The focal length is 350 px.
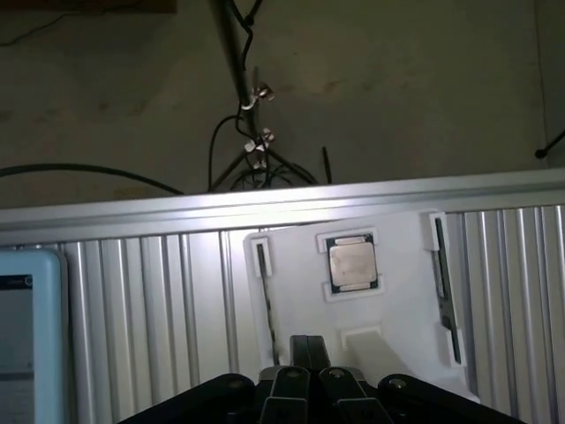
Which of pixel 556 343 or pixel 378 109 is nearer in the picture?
pixel 556 343

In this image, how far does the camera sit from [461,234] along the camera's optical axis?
13.82 inches

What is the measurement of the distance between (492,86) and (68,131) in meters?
1.520

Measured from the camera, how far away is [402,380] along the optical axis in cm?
10.3

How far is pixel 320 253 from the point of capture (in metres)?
0.337

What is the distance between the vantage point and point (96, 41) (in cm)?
121.2

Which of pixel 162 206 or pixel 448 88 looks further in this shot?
pixel 448 88

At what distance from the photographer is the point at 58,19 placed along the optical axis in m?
1.212

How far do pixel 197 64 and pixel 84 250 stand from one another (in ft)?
3.454

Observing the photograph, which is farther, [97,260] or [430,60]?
[430,60]

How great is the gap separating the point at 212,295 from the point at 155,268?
61 millimetres

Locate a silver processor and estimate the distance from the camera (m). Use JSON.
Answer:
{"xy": [351, 262], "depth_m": 0.325}

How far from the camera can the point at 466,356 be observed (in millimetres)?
348

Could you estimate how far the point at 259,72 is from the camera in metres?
1.235

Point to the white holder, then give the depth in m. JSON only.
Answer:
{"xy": [397, 266], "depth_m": 0.339}

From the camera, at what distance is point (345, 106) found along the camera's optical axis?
4.048 feet

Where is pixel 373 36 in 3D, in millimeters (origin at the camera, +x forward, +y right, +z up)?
(1252, 334, 651)

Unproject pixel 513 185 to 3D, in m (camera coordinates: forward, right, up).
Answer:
(0.353, 0.238, 0.031)

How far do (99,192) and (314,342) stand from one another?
1.223 meters
